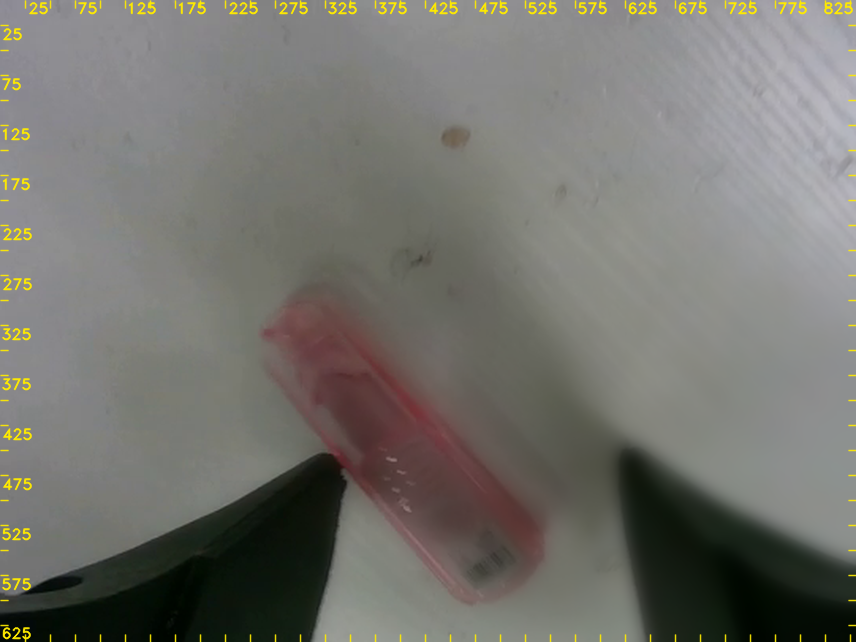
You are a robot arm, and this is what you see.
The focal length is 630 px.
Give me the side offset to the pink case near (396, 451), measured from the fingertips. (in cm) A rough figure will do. I'd say 2 cm left.
